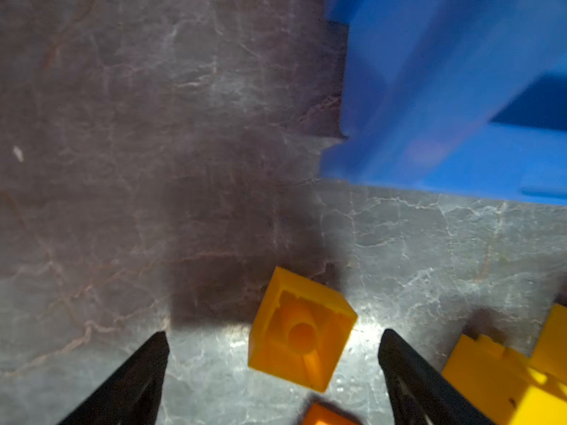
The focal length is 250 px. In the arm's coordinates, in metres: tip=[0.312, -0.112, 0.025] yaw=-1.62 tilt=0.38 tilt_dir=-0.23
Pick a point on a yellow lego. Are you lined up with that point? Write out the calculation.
Yellow lego: at (306, 317)
Going straight down, the gripper lands at: (271, 346)
Gap right in the picture ≈ 0.013 m
Gap up in the picture ≈ 0.011 m
Picture right, in the arm's axes = (cos(yaw), sin(yaw)) = (cos(-1.62), sin(-1.62)) = (-0.049, -0.999)
Picture up, in the arm's axes = (-sin(yaw), cos(yaw)) = (0.999, -0.049)
Move = gap right × picture right + gap up × picture up = 0.013 × (-0.049, -0.999) + 0.011 × (0.999, -0.049) = (0.010, -0.014) m
New position = tip + move = (0.312, -0.112) + (0.010, -0.014) = (0.322, -0.126) m
Length of the move = √(0.010² + (-0.014)²) = 0.017 m
Lined up (within 0.02 m)? 0.017 < 0.02, so yes
